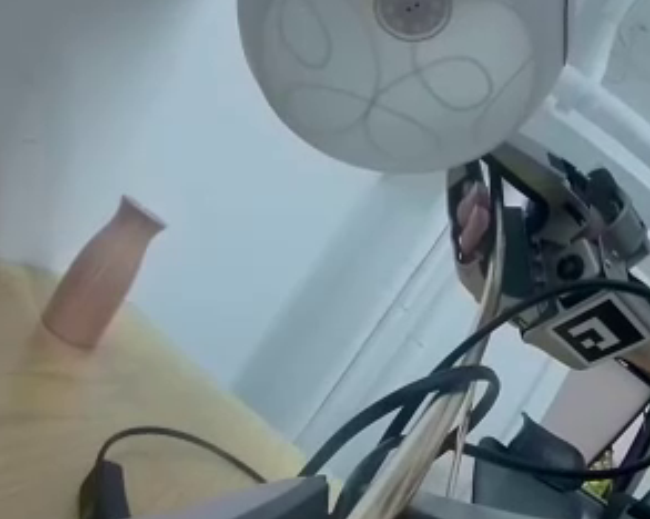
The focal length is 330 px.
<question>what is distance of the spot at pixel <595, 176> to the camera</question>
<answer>204 mm</answer>
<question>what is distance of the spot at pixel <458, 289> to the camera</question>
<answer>1150 mm</answer>
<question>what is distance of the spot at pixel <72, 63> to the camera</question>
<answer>242 mm</answer>
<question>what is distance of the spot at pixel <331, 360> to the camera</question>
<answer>1104 mm</answer>
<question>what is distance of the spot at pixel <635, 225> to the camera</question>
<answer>180 mm</answer>
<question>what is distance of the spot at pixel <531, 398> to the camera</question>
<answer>1202 mm</answer>
